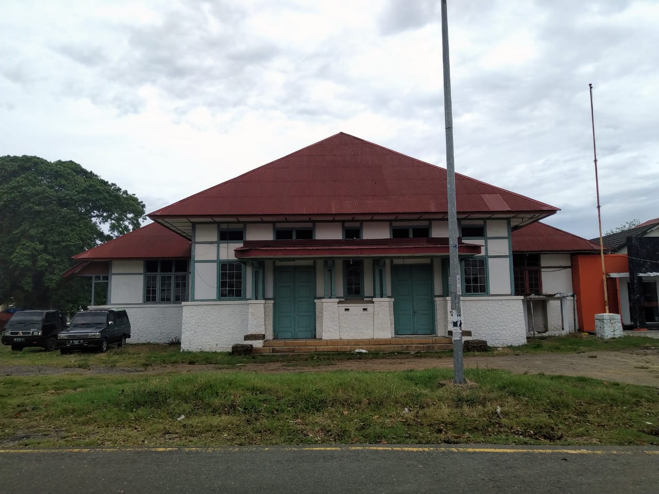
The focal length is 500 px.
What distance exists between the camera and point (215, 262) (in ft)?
61.5

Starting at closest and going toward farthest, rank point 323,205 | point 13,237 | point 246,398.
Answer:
point 246,398 → point 323,205 → point 13,237

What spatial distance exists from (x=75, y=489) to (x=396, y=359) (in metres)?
10.7

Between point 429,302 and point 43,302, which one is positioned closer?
point 429,302

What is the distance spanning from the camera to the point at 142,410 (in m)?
7.95

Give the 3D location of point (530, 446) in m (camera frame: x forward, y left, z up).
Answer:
(6.33, -2.55, -2.54)

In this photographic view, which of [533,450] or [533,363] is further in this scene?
[533,363]

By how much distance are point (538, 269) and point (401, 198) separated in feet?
26.5

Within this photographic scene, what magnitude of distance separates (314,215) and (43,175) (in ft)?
69.3

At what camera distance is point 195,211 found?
18.1 m

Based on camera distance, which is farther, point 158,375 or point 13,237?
point 13,237

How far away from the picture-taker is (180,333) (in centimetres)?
2289

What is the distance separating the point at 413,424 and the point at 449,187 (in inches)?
177

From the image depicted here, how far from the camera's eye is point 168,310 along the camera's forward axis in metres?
22.8

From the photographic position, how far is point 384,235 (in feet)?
61.7

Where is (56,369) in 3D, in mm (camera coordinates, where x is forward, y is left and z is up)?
(13641, 7477, -3368)

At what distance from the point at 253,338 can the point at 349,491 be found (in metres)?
12.6

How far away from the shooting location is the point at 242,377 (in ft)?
31.7

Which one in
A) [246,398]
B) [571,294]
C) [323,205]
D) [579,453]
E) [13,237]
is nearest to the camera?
[579,453]

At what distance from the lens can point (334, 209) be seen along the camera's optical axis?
18016mm

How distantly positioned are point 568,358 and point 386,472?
1063cm

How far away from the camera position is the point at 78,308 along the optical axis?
105ft

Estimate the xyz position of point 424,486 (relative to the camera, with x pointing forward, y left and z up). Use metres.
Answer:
(5.01, -0.96, -2.42)
